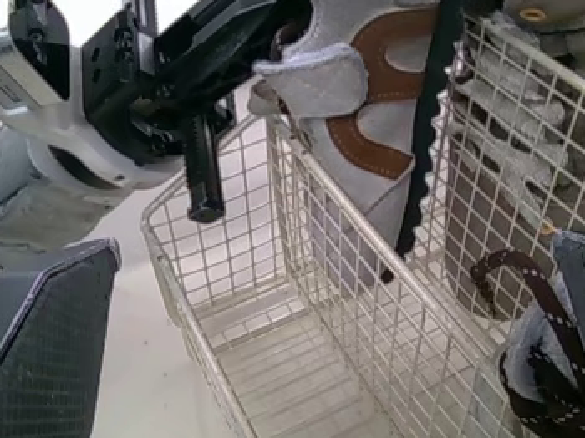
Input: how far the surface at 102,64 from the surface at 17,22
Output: 0.037m
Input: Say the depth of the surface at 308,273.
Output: 0.378m
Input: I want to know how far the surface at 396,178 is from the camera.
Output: 0.253m
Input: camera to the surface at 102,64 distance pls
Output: 0.246m
